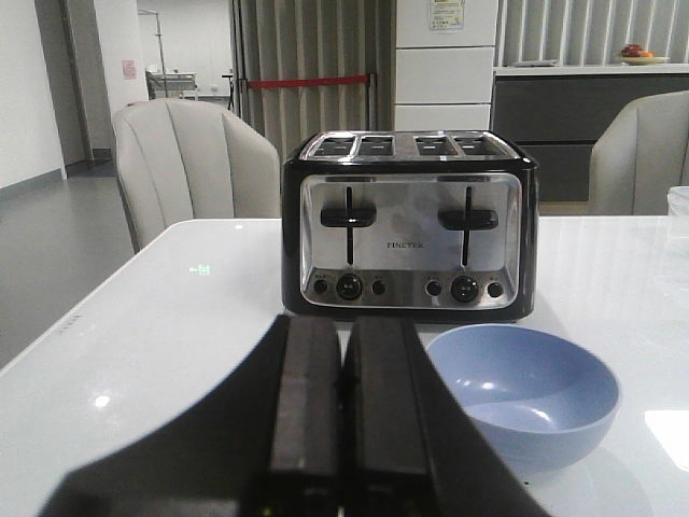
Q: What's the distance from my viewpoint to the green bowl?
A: No green bowl in view, so I can't say.
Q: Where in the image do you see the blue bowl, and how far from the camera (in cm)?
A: (524,389), 42.6cm
